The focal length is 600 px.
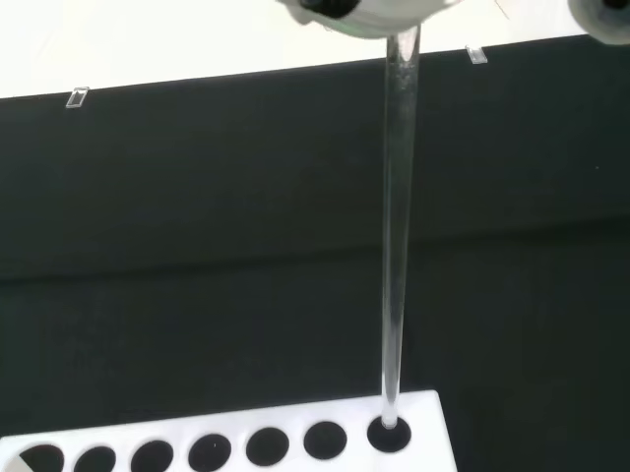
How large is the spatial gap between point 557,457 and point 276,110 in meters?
0.486

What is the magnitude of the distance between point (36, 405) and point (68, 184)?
10.76 inches

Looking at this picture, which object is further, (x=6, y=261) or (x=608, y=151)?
(x=608, y=151)

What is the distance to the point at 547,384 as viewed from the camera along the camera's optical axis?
0.415m

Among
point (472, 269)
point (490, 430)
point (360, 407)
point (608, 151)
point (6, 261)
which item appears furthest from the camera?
point (608, 151)

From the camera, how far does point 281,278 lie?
1.675 feet

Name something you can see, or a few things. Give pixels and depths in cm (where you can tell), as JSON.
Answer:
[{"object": "rod", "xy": [397, 247]}, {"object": "rack", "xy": [422, 448], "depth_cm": 29.4}]

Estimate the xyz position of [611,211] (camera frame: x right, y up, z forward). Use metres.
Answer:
(0.260, 0.022, 0.538)

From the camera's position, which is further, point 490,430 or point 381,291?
point 381,291

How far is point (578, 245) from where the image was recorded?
1.674 feet

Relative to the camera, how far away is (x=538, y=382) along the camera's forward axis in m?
0.417

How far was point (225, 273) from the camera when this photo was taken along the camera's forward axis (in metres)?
0.520

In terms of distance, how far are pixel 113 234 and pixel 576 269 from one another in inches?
16.20

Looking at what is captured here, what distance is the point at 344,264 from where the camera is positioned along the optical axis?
517 millimetres

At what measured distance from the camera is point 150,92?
77.4 cm

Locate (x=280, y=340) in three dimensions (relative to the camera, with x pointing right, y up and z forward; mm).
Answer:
(-29, -80, 463)

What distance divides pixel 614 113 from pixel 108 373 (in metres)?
0.565

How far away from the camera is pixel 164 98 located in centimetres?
75.7
